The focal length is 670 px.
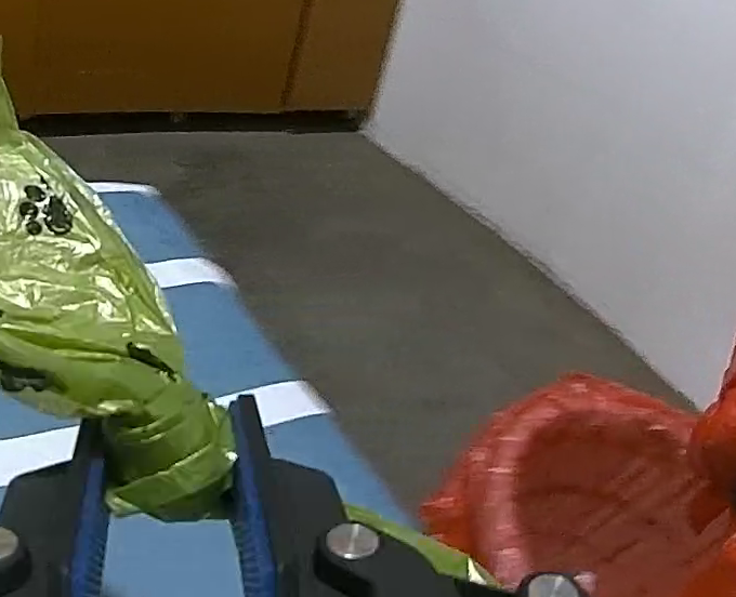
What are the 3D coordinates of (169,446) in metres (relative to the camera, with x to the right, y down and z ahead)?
(-0.030, 0.023, 0.098)

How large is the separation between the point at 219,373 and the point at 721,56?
1.462 metres

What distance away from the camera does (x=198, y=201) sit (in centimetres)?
155.5

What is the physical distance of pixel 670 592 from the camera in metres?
0.477

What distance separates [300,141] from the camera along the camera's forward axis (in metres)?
2.076

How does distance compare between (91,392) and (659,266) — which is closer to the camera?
(91,392)

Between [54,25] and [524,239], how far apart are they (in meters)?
1.393

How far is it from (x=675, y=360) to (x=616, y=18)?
84.3cm

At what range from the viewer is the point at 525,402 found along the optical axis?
1.451 ft

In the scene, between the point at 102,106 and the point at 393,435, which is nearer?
the point at 393,435

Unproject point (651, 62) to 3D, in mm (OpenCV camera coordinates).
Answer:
(735, -547, 1472)

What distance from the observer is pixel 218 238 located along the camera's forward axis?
145.0 centimetres

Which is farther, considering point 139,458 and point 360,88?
point 360,88

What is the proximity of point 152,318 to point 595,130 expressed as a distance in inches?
67.49

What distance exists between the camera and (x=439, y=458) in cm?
111.5

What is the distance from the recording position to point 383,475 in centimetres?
104.2

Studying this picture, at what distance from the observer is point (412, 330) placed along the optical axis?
1.406 metres
